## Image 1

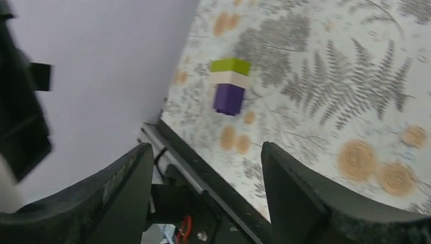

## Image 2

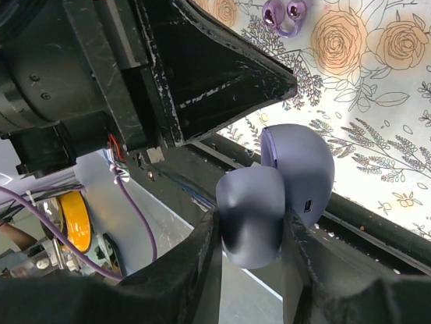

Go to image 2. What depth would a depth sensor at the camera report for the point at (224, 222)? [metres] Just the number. 0.127
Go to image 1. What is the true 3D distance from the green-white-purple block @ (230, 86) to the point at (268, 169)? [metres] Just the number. 0.338
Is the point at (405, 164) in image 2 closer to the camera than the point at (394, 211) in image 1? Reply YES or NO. NO.
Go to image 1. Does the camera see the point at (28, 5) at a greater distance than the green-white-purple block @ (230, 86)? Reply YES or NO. YES.
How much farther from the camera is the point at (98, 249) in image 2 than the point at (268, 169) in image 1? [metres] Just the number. 0.862
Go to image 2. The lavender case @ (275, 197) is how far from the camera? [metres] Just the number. 0.120
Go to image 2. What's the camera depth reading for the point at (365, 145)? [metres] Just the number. 0.216
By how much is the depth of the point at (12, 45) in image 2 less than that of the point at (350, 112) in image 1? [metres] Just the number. 0.177
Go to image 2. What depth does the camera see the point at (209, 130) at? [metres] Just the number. 0.191
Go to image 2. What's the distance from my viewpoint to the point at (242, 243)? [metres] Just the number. 0.126
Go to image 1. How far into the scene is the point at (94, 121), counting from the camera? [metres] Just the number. 0.739
